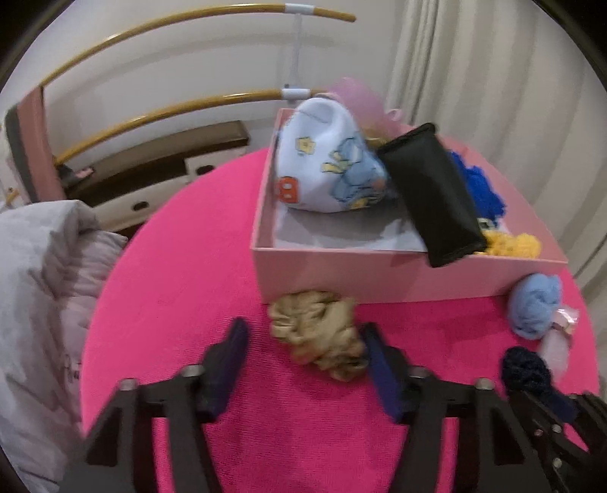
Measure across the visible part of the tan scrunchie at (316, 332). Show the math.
Physical size ≈ 4.5 cm
Edges: (307, 291), (323, 372)
Size in the image = √((323 − 307)² + (372 − 291)²) = 83 px
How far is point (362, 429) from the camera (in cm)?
10.3
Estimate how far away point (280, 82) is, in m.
1.13
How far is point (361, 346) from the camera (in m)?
0.11
